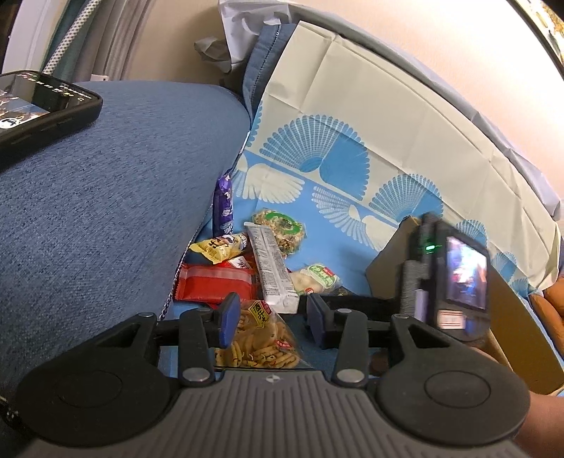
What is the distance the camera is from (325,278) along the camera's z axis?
1.106ft

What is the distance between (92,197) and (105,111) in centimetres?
7.0

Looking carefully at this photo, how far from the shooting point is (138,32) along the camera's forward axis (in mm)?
582

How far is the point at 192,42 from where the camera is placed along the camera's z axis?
0.64 meters

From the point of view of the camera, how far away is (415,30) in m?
0.57

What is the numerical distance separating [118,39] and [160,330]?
0.86 metres

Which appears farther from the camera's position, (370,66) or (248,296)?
(370,66)

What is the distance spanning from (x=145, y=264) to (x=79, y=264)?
0.156 feet

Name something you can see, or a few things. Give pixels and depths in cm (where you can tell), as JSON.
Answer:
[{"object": "cushion", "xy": [105, 193], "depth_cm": 9.6}, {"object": "black phone", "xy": [38, 105]}]

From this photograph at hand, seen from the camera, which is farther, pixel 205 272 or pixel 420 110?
pixel 420 110

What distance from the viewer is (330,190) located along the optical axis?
2.105ft

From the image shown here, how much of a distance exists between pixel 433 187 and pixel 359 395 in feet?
2.54

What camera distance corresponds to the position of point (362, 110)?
579mm

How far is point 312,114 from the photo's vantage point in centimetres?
57.4

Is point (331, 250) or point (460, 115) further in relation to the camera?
point (460, 115)

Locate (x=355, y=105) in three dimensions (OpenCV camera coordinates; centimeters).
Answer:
(20.1, -32.3, 57.5)

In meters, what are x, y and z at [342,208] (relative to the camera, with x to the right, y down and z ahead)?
(0.166, -0.068, 0.637)

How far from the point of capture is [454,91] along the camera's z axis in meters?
0.58
